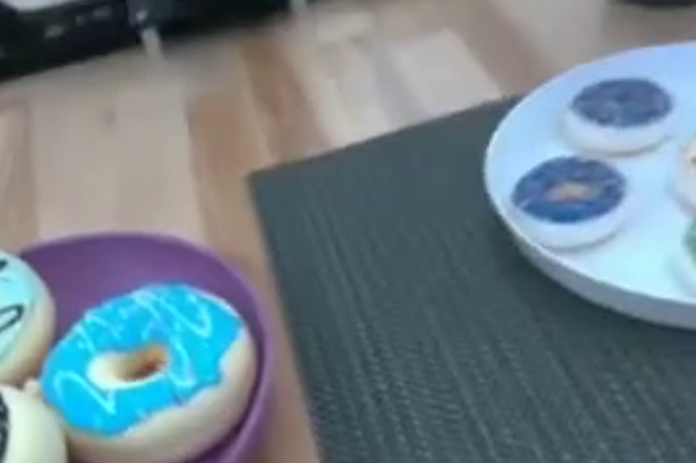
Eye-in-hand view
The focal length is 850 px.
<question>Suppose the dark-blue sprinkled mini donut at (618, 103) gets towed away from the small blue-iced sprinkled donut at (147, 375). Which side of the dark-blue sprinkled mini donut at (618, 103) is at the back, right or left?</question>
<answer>left</answer>
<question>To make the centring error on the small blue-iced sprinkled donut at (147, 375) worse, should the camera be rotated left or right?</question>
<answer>right</answer>
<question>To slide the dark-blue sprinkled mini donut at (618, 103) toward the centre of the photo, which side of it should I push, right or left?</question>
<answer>right</answer>
